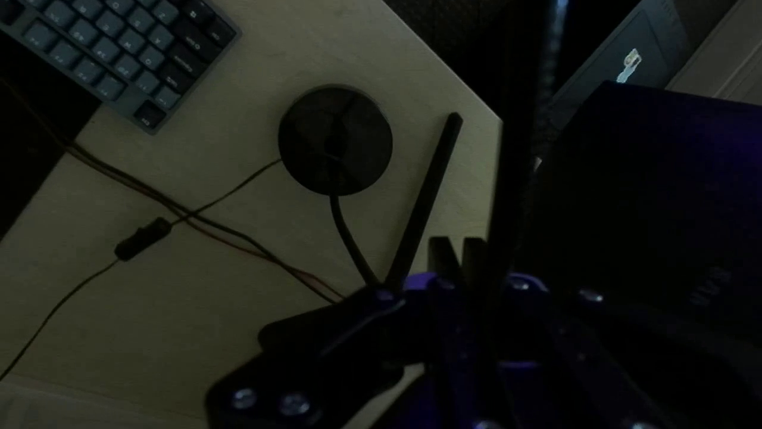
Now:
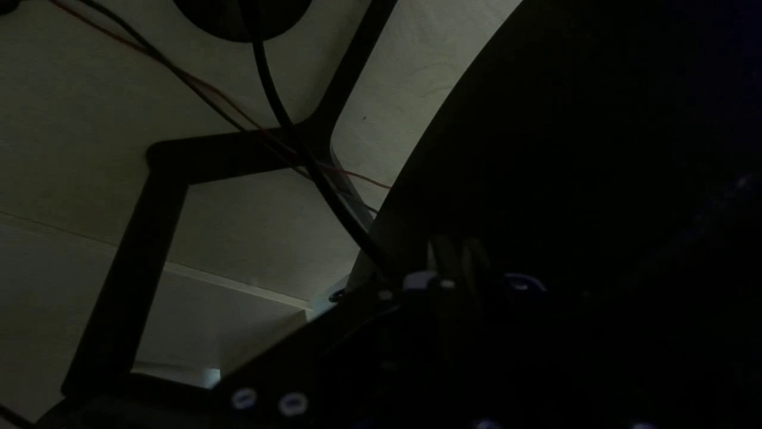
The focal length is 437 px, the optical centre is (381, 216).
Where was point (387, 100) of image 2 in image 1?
hidden
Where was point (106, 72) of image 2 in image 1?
[237, 277]
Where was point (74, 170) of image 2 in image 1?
[204, 359]
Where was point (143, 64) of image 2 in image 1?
[263, 266]
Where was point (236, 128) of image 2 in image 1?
[328, 302]
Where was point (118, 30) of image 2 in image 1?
[249, 246]
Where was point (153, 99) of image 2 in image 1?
[268, 291]
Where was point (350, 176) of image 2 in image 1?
hidden
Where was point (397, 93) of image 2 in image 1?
hidden
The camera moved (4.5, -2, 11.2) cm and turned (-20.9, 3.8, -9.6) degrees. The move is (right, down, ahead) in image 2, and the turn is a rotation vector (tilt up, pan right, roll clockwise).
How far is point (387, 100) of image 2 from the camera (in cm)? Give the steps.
Match in image 1: hidden, so can't triangulate
Depth by eye ≈ 50.4 cm
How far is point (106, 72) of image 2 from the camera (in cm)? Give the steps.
Match in image 1: (237, 277)
Lens distortion: small
With the camera's turn undone = (237, 277) rotated by (20.9, -3.8, 9.6) degrees = (205, 86)
Disparity in x = 205 - 106 = 99 px
Pixels from centre = 205 - 381 = -176 px
Depth = (focal length × move right - pixels from centre × move ahead) / disparity = (437 × 4.5 - (-176) × 11.2) / 99 = (1966.5 - (-1971.2)) / 99 = 3937.7 / 99 = 39.8 cm
